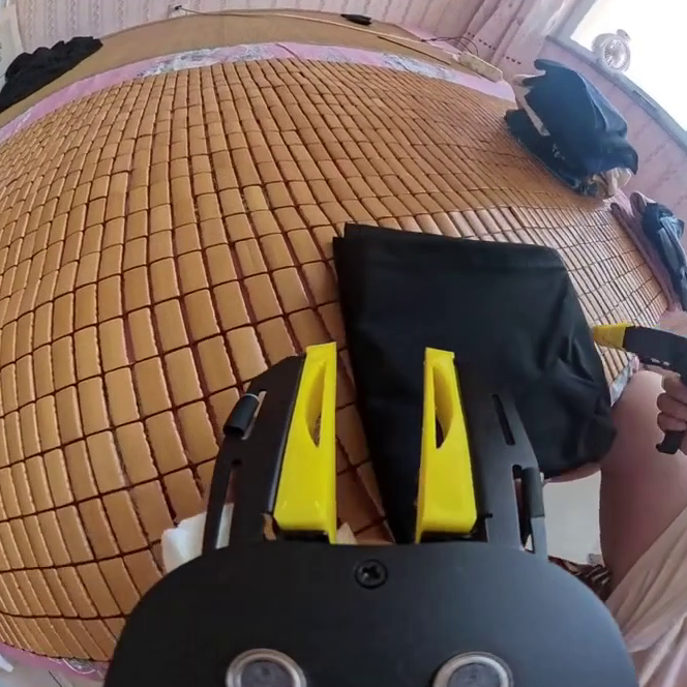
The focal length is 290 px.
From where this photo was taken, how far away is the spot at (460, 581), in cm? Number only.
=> 4
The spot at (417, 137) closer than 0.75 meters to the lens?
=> yes
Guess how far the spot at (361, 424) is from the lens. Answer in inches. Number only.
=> 9
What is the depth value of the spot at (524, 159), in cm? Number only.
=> 53
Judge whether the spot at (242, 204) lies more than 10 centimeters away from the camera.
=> yes
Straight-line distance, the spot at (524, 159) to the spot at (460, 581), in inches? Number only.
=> 31
